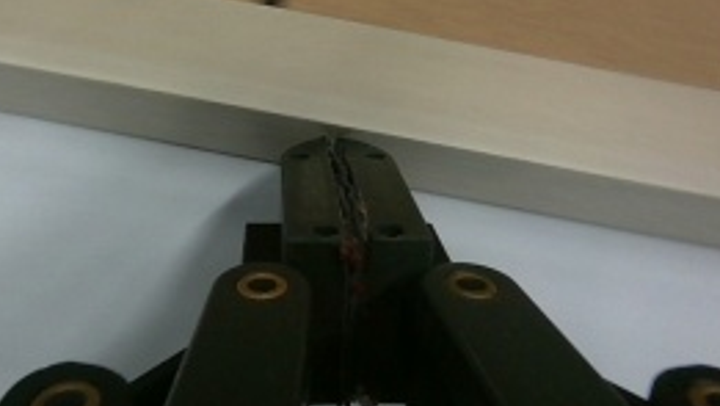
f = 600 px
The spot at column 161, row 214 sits 0.129m from the camera.
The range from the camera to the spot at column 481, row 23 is 0.171m.
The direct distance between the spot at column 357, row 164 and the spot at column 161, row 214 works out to 0.054m.
